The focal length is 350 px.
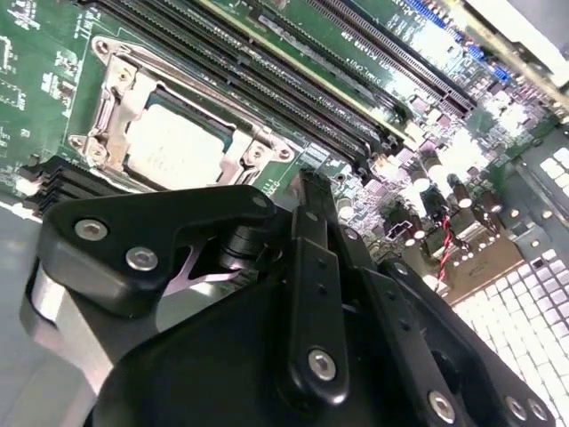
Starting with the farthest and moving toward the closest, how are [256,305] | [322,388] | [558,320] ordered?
1. [558,320]
2. [256,305]
3. [322,388]

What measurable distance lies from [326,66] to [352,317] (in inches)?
3.64

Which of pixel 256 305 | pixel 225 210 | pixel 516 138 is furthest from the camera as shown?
pixel 516 138

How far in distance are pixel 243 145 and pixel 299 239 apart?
0.08 m

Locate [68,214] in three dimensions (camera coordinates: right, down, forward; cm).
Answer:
(-4.5, 0.1, 7.4)

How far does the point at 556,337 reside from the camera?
0.463ft

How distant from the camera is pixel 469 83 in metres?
0.15

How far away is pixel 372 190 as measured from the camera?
0.620 ft

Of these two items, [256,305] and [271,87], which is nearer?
[256,305]

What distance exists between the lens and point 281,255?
0.11 meters

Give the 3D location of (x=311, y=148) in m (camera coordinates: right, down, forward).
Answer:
(0.014, -0.031, 0.177)

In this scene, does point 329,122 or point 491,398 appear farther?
point 329,122

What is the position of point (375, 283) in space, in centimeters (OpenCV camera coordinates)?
(2.5, 2.0, 9.6)

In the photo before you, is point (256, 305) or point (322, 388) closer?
point (322, 388)

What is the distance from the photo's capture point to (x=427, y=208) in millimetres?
187

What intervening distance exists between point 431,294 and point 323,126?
0.295 ft

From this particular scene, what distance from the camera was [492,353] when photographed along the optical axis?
0.10m

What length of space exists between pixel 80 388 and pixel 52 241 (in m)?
0.14

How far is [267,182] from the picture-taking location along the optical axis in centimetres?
19.1

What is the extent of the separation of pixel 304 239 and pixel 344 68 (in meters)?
0.08

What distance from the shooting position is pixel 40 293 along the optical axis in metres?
0.08

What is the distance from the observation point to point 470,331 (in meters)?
0.10

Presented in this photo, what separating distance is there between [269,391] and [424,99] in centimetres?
14.1
